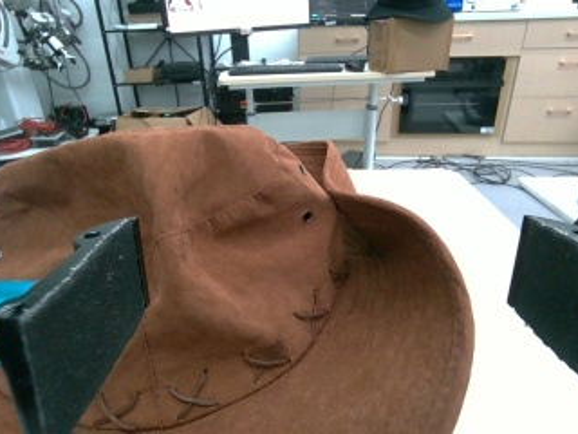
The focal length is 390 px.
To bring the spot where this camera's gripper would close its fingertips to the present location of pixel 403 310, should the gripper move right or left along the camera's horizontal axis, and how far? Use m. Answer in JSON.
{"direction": "right", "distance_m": 0.050}

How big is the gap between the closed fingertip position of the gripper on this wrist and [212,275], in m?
0.087

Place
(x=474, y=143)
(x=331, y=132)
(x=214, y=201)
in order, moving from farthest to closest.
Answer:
(x=474, y=143), (x=331, y=132), (x=214, y=201)

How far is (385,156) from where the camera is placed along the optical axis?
2.791m

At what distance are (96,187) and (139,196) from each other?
0.106 ft

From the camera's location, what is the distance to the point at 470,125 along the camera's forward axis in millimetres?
2658

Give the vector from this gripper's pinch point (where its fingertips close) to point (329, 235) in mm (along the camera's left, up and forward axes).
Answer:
(-16, -5, 120)

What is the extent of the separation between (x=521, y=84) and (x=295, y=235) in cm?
282.3

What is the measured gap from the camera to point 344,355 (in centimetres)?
19.6

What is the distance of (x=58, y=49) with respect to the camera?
8.879 feet

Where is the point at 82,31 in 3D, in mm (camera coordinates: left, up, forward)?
(1661, 1489, 3112)

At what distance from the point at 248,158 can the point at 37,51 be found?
316.5 cm

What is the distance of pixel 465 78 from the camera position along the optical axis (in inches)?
100.02

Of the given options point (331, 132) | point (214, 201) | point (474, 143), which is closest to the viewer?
point (214, 201)

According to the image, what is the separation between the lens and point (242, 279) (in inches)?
7.63

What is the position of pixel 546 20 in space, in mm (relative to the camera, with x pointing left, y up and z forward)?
(-1528, 1164, 2325)

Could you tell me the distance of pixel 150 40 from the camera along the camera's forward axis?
10.636 feet

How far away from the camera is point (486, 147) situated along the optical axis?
2.666 metres

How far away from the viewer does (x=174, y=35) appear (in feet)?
5.505

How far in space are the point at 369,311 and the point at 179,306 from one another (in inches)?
3.97

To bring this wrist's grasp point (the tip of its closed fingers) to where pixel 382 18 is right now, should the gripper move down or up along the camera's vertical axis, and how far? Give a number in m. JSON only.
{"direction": "up", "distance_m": 0.720}

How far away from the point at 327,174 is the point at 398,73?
135.0cm

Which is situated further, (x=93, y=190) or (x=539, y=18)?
(x=539, y=18)

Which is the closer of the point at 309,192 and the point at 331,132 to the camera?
the point at 309,192

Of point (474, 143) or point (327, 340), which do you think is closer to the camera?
point (327, 340)

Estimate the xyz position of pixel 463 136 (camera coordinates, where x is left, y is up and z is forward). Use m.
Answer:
(-1.182, 0.545, 2.666)

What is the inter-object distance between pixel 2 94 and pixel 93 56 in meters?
0.819
